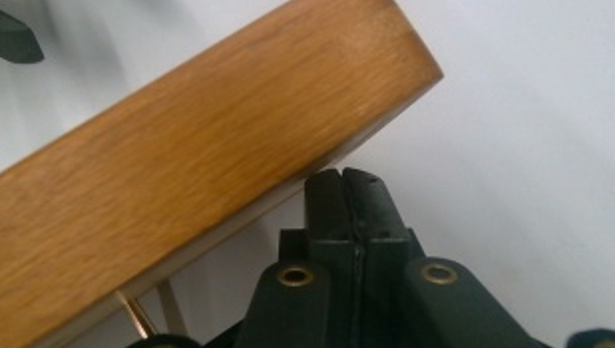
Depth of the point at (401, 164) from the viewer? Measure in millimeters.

168

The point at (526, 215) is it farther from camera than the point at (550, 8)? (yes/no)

no

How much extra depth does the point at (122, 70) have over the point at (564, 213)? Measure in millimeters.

58

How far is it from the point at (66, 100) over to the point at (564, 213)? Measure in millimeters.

219

